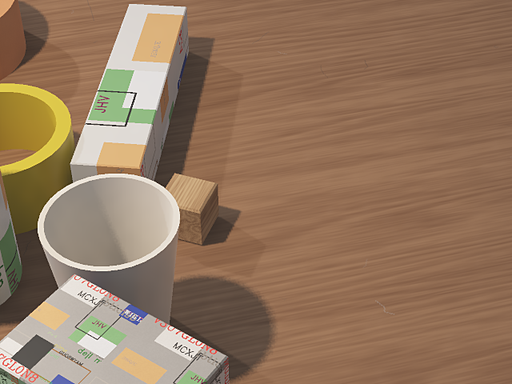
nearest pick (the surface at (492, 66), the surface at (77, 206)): the surface at (77, 206)
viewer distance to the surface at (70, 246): 20.8 inches
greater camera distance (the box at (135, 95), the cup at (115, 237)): the box
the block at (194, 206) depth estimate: 23.3 inches
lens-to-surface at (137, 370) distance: 16.6 inches
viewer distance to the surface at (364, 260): 23.5 inches
